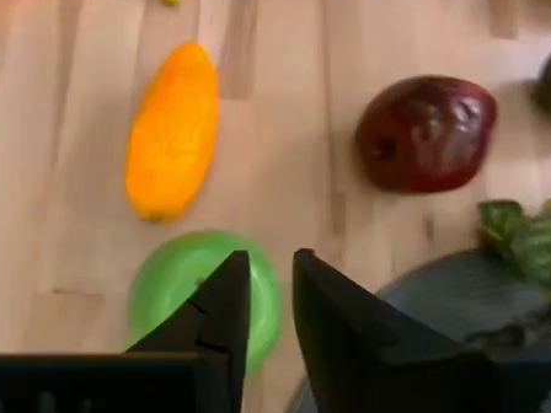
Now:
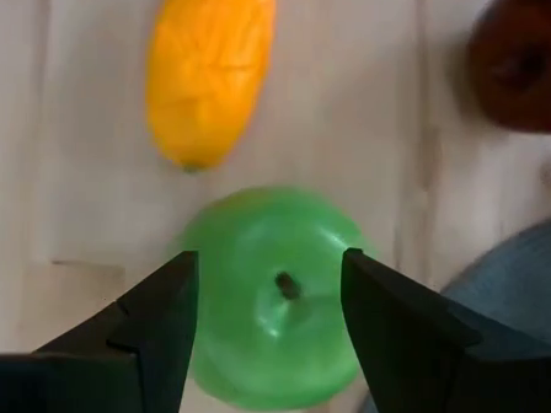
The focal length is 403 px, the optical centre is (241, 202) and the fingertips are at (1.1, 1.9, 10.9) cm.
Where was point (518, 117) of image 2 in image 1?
[389, 184]
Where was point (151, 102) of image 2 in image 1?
[128, 176]
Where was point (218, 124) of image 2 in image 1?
[172, 191]
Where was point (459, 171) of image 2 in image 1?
[359, 226]
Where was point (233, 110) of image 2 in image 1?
[182, 181]
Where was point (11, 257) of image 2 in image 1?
[23, 287]
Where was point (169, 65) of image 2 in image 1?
[139, 151]
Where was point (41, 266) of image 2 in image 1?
[44, 294]
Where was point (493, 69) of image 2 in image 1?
[369, 152]
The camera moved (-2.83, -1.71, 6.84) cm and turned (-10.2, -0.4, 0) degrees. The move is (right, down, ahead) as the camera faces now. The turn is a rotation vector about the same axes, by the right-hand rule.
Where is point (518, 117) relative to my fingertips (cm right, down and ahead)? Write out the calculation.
In image 1: (389, 184)
Lens distortion: small
Without the rotation = (389, 184) rotated by (10.2, 0.4, 0) degrees = (396, 111)
Parallax in x = 396 − 518 = -122 px
Pixels from centre = 396 − 241 = 155 px
Depth = (focal length × move right − pixels from centre × move ahead) ÷ parallax = (403 × (-2.83) − 155 × 6.84) ÷ (-122) = (-1140.49 − 1060.2) ÷ (-122) = -2200.69 ÷ (-122) = 18.0 cm
Right of the camera = (x − centre x) × depth ÷ focal length = (518 − 241) × 18.0 ÷ 403 = 12.4 cm
Down from the camera = (y − centre y) × depth ÷ focal length = (117 − 202) × 18.0 ÷ 403 = -3.8 cm
From the fingertips = (right, down, depth) − fingertips = (12.4, -3.8, 18.0) − (1.1, 1.9, 10.9) = (11.3, -5.7, 7.1) cm
Would closing now pinch that exact spot? no
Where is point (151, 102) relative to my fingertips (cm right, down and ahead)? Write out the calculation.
In image 1: (128, 176)
Lens distortion: small
Without the rotation = (128, 176) rotated by (10.2, 0.4, 0) degrees = (128, 102)
Parallax in x = 128 − 151 = -23 px
Pixels from centre = 128 − 241 = -113 px
Depth = (focal length × move right − pixels from centre × move ahead) ÷ parallax = (403 × (-2.83) − (-113) × 6.84) ÷ (-23) = (-1140.49 − (-772.92)) ÷ (-23) = -367.57 ÷ (-23) = 16.0 cm
Right of the camera = (x − centre x) × depth ÷ focal length = (151 − 241) × 16.0 ÷ 403 = -3.6 cm
Down from the camera = (y − centre y) × depth ÷ focal length = (102 − 202) × 16.0 ÷ 403 = -4.0 cm
From the fingertips = (right, down, depth) − fingertips = (-3.6, -4.0, 16.0) − (1.1, 1.9, 10.9) = (-4.7, -5.9, 5.1) cm
Would closing now pinch that exact spot? no
